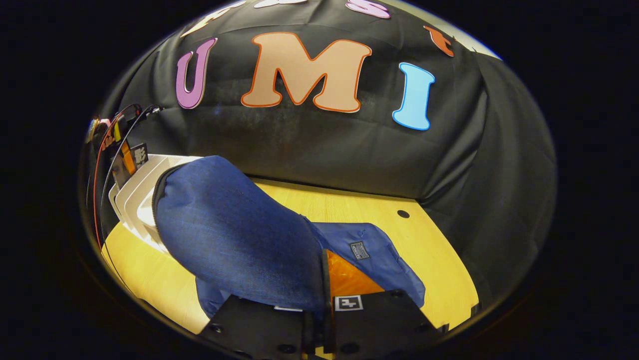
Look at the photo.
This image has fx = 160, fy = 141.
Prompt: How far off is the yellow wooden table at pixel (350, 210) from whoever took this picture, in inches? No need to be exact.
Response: 21

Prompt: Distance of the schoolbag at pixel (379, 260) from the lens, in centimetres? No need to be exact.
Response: 27

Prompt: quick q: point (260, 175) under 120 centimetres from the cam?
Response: yep

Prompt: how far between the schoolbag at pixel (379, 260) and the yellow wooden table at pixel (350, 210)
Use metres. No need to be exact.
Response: 0.27

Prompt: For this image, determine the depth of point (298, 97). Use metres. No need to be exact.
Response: 0.41

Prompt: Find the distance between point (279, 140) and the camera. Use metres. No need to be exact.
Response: 0.49

